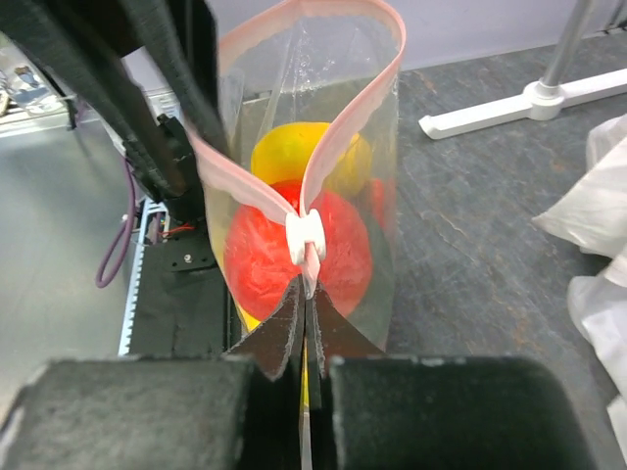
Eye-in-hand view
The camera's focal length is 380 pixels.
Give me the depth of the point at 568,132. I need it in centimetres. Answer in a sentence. The point at 568,132 is at a depth of 54.1 cm.
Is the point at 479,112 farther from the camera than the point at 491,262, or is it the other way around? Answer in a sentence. Of the point at 479,112 and the point at 491,262, the one sitting further away is the point at 479,112.
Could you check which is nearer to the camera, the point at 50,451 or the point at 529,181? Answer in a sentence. Of the point at 50,451 and the point at 529,181, nearest the camera position is the point at 50,451.
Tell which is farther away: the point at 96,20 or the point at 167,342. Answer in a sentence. Of the point at 96,20 and the point at 167,342, the one with the larger depth is the point at 167,342.
